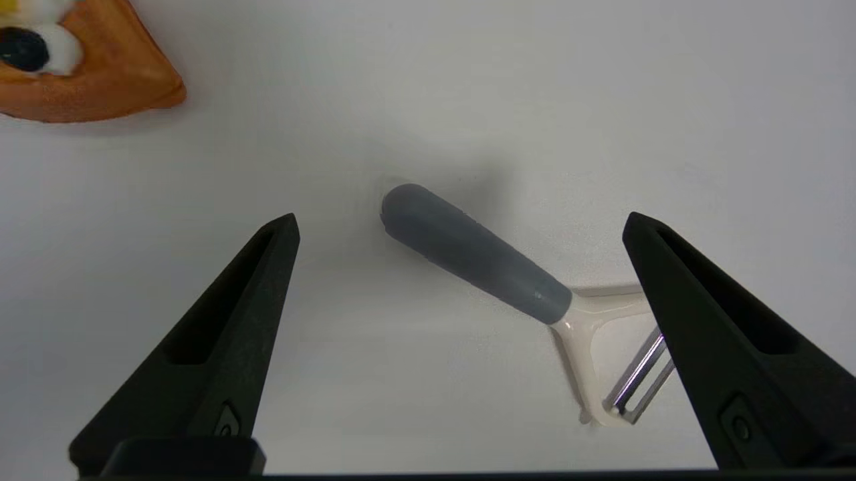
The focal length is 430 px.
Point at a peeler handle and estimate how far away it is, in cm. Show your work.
Location: (426, 222)
Edges: (384, 197), (566, 312)
Size in the image = √((566 - 384)² + (312 - 197)²) = 215 px
True size ≈ 8.9 cm
Depth = focal length × true size / size in the image = 430 × 8.9 / 215 = 17.8 cm
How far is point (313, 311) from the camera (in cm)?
19.2
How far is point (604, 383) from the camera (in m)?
0.198
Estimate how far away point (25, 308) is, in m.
0.189
